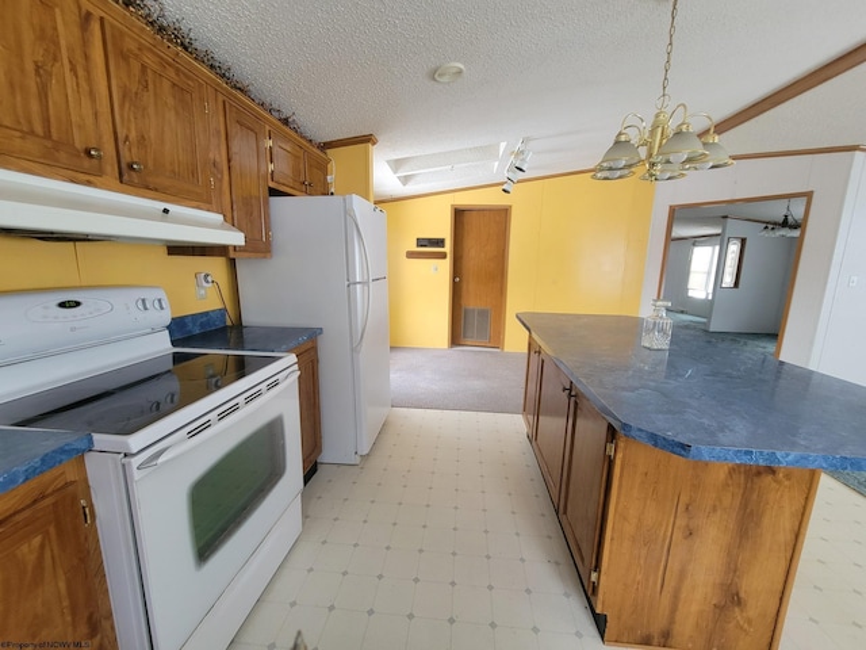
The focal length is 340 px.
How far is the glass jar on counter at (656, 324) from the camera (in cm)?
174.3
